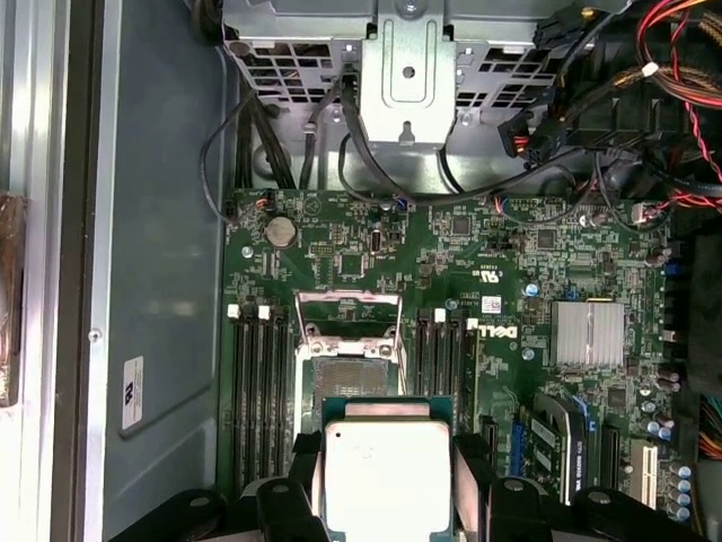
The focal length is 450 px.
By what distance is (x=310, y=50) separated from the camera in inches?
9.53

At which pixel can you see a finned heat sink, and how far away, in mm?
[587,333], 292 mm

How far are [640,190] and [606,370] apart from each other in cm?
12.5

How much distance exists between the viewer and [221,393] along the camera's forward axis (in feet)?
1.013

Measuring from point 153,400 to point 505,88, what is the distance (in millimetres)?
272

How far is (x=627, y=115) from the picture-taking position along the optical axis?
0.229m

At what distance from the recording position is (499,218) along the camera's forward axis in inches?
12.03

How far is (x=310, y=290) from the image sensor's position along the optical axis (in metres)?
0.308

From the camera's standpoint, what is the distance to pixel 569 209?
29.6cm

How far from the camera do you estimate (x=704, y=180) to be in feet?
0.857

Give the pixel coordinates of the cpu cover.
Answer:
[346, 298]

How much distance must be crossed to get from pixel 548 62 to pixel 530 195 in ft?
0.291

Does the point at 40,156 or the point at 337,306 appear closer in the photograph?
the point at 337,306

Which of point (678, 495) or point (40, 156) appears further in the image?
point (40, 156)

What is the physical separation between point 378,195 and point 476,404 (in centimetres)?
15.8

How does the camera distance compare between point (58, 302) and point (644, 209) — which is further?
point (644, 209)

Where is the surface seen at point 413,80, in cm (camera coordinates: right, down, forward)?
(2.7, -10.0, 22.6)

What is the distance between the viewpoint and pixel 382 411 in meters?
0.151

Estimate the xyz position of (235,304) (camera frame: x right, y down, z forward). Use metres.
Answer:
(-0.087, 0.019, 0.309)
